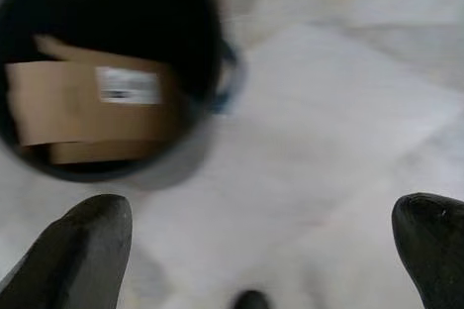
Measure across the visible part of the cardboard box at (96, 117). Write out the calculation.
Real span ≈ 15.1 cm
Opposite edges: (92, 51), (99, 160)
Span in pixels = sqrt((99 - 92)^2 + (160 - 51)^2) = 109 px
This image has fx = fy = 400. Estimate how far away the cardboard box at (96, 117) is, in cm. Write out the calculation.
Depth = focal length * real span / span in pixels = 400 * 15.1 / 109 = 55.4 cm
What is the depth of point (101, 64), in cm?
55.7
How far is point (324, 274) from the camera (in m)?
0.629
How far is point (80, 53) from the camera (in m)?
0.539
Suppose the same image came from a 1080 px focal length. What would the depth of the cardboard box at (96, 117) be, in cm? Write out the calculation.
Depth = focal length * real span / span in pixels = 1080 * 15.1 / 109 = 149.6 cm
